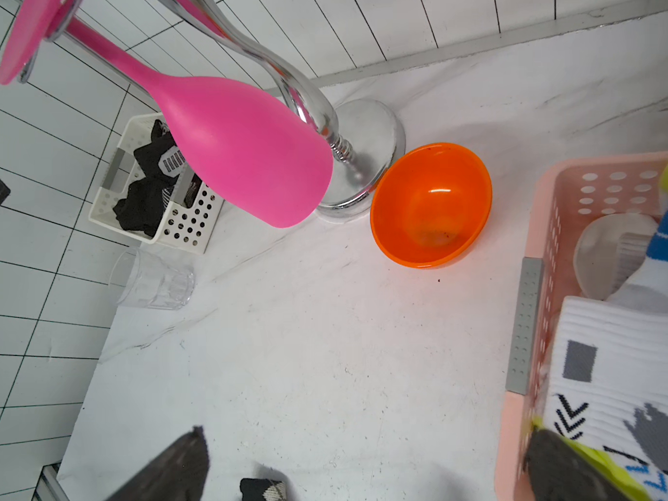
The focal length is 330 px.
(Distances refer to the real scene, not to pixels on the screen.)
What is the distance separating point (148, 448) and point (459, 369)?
0.475m

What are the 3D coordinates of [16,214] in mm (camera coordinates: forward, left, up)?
(614, 539, 55)

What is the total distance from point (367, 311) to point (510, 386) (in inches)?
7.22

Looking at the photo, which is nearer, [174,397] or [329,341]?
[329,341]

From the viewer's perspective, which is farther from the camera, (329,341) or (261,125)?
(329,341)

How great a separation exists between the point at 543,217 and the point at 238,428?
40.0 cm

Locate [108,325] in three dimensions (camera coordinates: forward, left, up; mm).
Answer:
(732, 472, -151)

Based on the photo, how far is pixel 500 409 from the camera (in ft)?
0.832

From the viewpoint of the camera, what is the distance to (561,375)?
0.596 ft

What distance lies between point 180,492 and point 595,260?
282 mm

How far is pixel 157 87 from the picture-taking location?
0.200 meters

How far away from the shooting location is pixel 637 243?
214 millimetres

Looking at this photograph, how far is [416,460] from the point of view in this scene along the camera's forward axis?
28.0 centimetres

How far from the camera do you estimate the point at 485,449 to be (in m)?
0.252

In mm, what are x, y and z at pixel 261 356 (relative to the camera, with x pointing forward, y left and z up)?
(424, 91, -128)

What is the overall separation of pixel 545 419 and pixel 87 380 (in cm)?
83.2

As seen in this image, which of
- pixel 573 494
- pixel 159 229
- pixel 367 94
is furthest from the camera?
pixel 159 229

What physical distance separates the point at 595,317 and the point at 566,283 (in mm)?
82

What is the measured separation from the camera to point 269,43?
0.535 metres

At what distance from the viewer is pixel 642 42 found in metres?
0.275

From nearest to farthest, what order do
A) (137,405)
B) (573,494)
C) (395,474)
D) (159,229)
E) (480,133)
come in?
(573,494) → (395,474) → (480,133) → (159,229) → (137,405)

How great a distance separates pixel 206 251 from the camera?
564 mm

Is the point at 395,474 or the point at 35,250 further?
the point at 35,250
